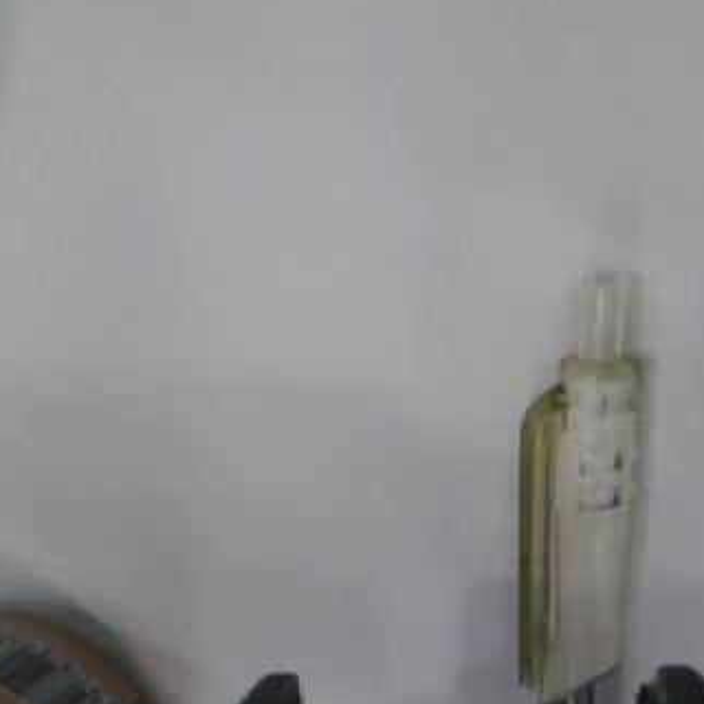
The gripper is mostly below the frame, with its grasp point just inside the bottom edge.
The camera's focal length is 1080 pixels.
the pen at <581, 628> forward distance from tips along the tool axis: 23 mm.
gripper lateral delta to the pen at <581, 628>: Right by 16 mm.
